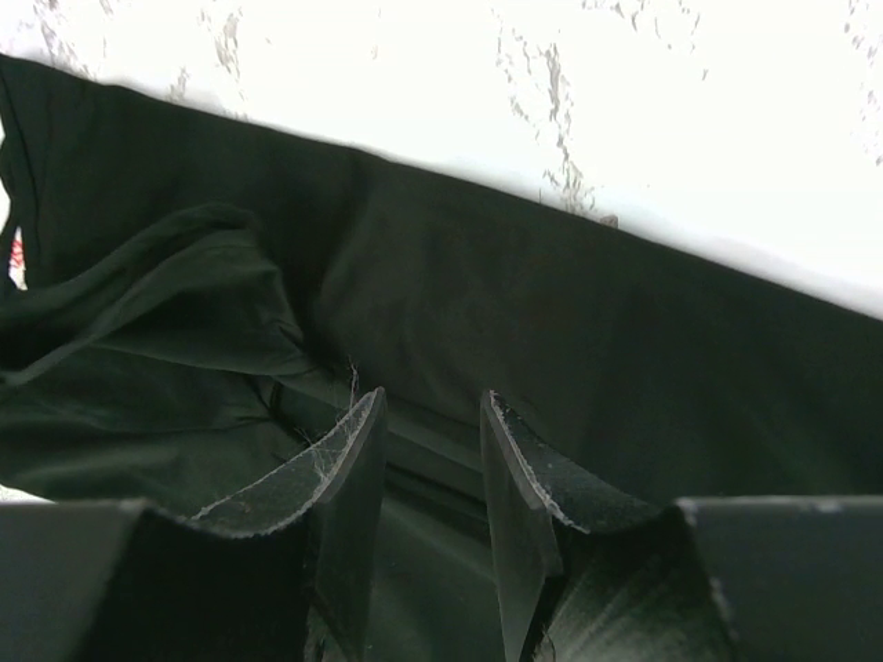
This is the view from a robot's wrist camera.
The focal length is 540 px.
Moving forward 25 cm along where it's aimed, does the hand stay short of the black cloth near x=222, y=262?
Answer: No
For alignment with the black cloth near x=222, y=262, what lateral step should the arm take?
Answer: Something like 0.095 m left.
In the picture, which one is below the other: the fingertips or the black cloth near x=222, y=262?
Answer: The fingertips appear below the black cloth near x=222, y=262 in the picture.
